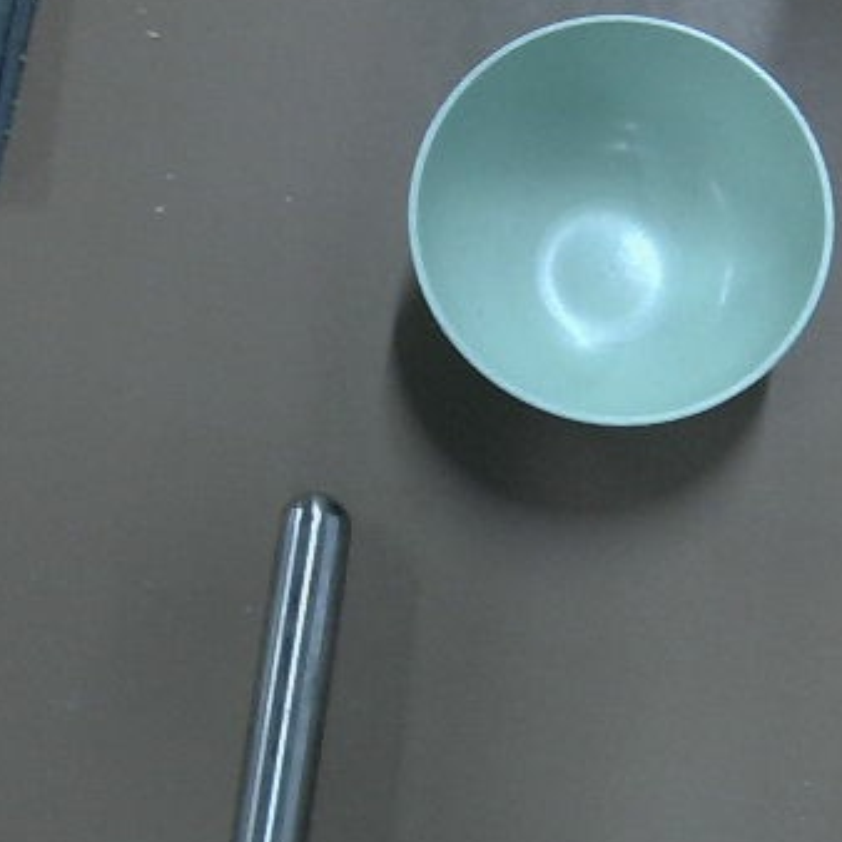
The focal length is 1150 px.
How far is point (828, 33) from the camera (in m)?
0.429
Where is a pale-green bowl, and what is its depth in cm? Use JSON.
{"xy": [621, 203], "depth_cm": 40.8}
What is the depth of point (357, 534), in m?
0.404
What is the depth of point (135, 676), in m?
0.397
